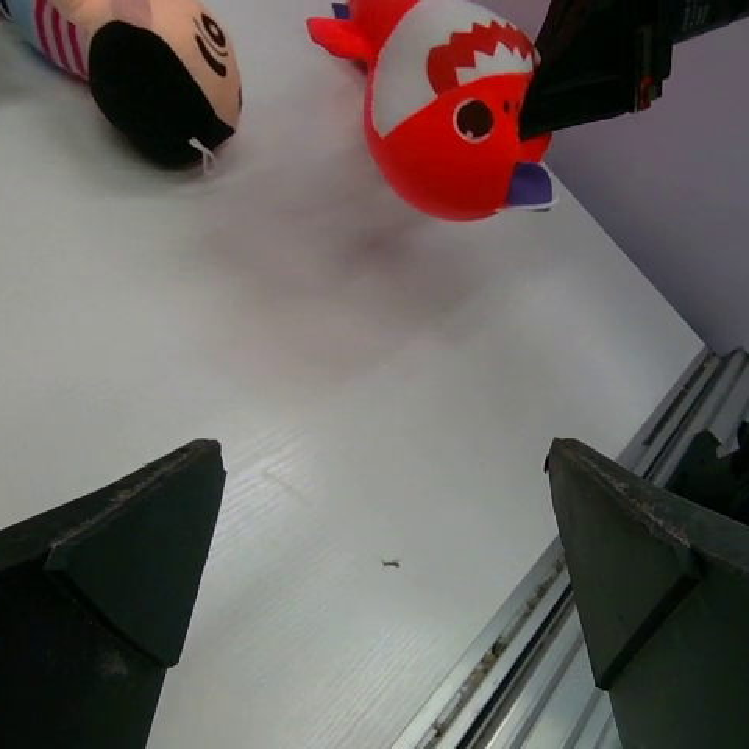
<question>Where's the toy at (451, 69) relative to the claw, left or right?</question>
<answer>Right.</answer>
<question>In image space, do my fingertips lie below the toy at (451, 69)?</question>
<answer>Yes.</answer>
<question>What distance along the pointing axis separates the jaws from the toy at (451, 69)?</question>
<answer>257 mm.</answer>
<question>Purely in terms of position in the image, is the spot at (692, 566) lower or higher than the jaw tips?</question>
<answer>Lower.</answer>
